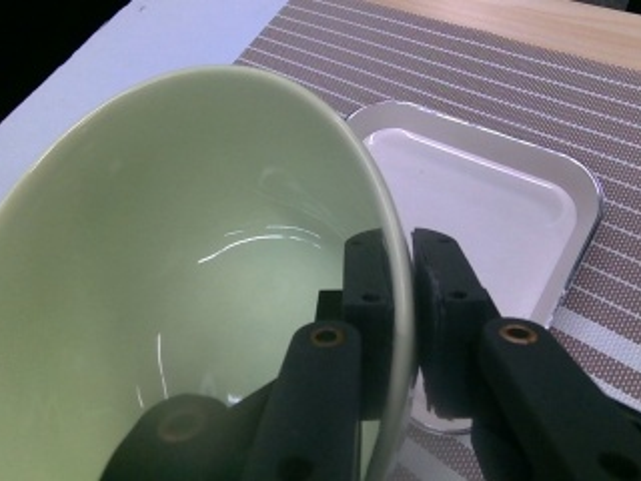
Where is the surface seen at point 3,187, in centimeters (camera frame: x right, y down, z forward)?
(-25.5, -4.3, 37.4)

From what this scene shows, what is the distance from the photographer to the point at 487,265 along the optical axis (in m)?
0.22

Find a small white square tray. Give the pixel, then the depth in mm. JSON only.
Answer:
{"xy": [481, 197], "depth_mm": 233}

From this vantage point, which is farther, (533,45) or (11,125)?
(11,125)

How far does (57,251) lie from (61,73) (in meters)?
0.38

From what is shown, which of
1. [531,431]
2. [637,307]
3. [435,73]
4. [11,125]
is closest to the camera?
[531,431]

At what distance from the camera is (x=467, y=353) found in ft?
0.25

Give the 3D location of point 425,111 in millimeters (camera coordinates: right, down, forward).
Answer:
(63, -76, 253)

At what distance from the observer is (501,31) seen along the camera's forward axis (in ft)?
0.99

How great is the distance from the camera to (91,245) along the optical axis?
122 mm

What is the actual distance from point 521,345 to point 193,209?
0.10 meters

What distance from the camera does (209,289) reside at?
0.14 metres

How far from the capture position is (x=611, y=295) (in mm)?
194

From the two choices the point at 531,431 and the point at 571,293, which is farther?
the point at 571,293

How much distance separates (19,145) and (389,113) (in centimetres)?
32.4

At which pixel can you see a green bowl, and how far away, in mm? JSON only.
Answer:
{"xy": [167, 271], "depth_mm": 139}

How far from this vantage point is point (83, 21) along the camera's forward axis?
0.56 meters

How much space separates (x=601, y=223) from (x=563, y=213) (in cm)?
1.9

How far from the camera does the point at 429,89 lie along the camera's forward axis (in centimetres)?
28.0
